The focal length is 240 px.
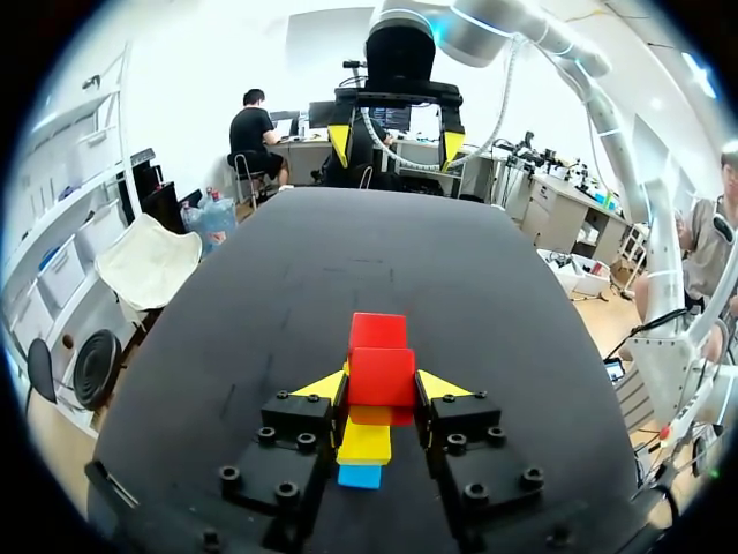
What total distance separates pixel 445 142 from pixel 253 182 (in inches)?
94.15

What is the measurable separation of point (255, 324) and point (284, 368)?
7.8cm

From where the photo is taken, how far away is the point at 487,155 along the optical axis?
210.7 centimetres

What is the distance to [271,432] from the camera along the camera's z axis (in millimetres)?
62

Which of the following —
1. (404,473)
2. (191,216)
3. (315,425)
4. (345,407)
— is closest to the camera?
(315,425)

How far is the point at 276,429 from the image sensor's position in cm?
6.5

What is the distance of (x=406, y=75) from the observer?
0.189 meters

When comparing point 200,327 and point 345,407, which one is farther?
point 200,327

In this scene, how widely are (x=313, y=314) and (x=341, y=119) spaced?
227 mm

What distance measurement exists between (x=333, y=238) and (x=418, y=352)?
0.276m

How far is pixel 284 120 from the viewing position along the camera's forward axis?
83.35 inches

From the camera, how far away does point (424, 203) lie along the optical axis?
0.618 meters

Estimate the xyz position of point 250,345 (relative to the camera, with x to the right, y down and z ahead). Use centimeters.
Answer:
(-15.1, 7.4, 24.9)

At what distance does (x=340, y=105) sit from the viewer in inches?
7.81

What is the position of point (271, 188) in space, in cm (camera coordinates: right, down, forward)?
(-132.5, -114.2, 259.7)

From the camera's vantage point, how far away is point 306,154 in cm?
233.1

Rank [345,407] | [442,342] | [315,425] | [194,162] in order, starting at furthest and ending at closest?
1. [194,162]
2. [442,342]
3. [345,407]
4. [315,425]

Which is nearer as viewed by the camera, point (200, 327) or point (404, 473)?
point (404, 473)

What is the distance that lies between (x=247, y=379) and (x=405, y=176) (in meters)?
2.665

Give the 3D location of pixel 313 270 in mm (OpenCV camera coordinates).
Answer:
(-104, -18, 365)

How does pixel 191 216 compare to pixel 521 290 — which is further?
pixel 191 216

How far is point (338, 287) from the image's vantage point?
1.111ft

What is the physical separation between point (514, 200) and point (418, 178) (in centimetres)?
109.2
